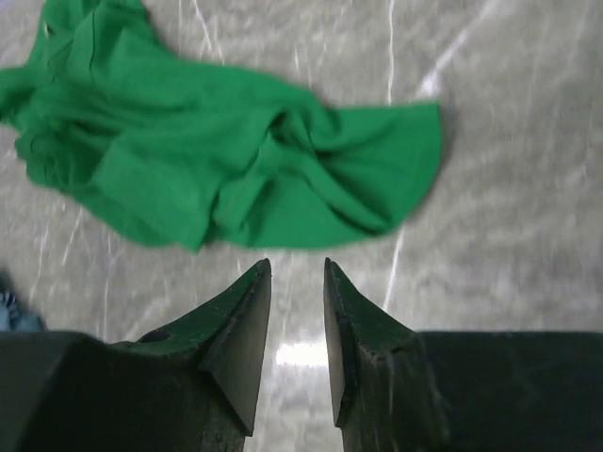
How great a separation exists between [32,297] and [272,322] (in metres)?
0.345

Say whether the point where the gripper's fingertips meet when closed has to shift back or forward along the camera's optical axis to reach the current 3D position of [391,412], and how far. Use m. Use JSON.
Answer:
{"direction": "back", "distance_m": 0.109}

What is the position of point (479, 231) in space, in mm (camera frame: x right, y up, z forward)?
(109, -4, 236)

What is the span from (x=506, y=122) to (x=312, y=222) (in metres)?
0.140

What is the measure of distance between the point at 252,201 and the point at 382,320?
0.631 feet

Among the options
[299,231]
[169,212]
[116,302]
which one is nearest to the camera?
[299,231]

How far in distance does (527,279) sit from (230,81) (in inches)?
10.22

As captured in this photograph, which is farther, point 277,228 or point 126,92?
point 126,92

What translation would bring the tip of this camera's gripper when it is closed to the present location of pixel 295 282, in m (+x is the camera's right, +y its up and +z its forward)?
(-0.005, -0.027, 0.145)

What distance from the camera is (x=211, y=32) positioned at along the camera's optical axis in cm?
32.6

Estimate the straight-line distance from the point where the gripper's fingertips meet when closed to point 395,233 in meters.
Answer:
0.129

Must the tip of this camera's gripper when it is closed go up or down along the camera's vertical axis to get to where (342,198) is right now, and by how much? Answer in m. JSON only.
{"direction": "up", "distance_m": 0.036}

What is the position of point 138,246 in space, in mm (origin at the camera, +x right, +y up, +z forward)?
(-171, -22, 369)

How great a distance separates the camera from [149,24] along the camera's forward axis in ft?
1.170

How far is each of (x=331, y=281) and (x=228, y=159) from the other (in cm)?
19.0

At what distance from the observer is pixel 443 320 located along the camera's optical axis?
0.247 metres

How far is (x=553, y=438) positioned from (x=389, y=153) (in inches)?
9.23

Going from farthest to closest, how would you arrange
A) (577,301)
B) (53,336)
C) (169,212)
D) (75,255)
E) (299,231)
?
(75,255), (169,212), (299,231), (577,301), (53,336)

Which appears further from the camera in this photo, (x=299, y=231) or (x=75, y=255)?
(x=75, y=255)

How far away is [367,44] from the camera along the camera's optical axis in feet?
0.870

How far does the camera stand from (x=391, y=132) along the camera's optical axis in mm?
246

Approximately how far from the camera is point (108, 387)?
3.8 cm

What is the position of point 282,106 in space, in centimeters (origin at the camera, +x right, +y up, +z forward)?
(-1.9, 8.1, 25.6)

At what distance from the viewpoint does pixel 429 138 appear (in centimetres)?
23.2

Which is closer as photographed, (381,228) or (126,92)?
(381,228)

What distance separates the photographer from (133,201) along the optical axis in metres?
0.297

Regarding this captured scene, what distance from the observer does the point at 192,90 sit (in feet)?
1.003
